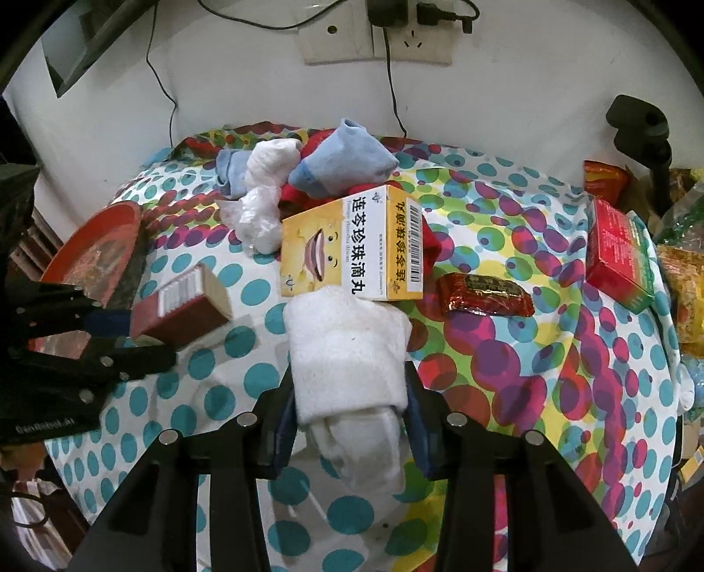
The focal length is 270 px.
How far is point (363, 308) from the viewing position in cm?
10.6

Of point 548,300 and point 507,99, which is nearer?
point 548,300

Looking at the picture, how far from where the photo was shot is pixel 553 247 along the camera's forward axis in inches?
7.50

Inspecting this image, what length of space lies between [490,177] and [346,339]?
0.266 metres

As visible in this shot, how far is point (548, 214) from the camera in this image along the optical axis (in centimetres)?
21.0

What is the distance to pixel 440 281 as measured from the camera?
0.585 ft

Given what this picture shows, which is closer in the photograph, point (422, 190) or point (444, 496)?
point (444, 496)

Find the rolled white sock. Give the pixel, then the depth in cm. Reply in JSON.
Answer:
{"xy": [348, 352], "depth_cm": 9.1}

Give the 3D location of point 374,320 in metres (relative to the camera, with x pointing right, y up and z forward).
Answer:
(0.009, -0.009, 0.104)

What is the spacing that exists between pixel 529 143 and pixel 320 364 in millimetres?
338

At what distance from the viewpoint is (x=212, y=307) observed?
0.436ft

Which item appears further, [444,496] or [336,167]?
[336,167]

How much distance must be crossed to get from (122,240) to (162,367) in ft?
0.932

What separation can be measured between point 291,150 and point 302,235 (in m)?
0.112

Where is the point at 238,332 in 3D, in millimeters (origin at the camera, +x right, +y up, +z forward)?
(-81, -25, 180)

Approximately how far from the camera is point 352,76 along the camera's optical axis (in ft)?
0.783

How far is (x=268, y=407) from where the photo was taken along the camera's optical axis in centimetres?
8.3

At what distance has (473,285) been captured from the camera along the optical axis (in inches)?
6.14
